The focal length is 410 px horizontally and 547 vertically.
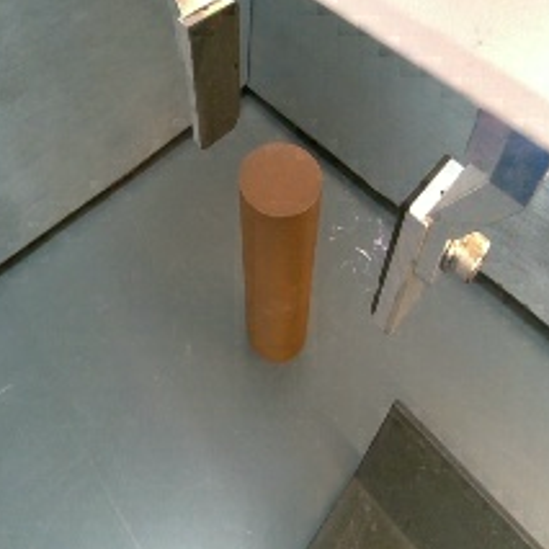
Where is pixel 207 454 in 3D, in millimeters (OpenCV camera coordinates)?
(-39, 79, 233)

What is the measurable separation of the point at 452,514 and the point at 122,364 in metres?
0.201

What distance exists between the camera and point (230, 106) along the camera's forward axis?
13.4cm

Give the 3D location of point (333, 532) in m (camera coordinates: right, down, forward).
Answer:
(0.031, 0.101, 0.208)

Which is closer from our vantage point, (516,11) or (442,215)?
(516,11)

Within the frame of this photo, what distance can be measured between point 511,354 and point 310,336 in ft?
0.439

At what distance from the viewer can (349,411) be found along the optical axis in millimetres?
247

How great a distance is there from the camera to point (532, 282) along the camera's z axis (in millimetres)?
271

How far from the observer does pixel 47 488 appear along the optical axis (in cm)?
22.2

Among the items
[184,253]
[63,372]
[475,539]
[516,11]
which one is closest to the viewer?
[516,11]

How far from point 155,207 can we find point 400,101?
0.204 meters

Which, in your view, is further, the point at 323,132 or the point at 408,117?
the point at 323,132

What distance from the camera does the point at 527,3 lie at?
0.219 ft

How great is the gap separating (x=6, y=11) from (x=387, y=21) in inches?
12.46

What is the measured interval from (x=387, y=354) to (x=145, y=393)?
157 millimetres

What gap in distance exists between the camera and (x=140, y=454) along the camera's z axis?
232 mm

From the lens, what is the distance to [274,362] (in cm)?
26.2

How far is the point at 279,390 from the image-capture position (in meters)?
0.253

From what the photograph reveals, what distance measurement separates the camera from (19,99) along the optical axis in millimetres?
291

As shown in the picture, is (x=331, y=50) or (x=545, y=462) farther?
(x=331, y=50)

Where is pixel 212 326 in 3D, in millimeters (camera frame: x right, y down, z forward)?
(-42, 26, 274)

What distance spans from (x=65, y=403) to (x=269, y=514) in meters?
0.136

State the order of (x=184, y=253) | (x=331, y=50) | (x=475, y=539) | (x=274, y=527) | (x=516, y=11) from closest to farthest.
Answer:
(x=516, y=11) → (x=475, y=539) → (x=274, y=527) → (x=184, y=253) → (x=331, y=50)
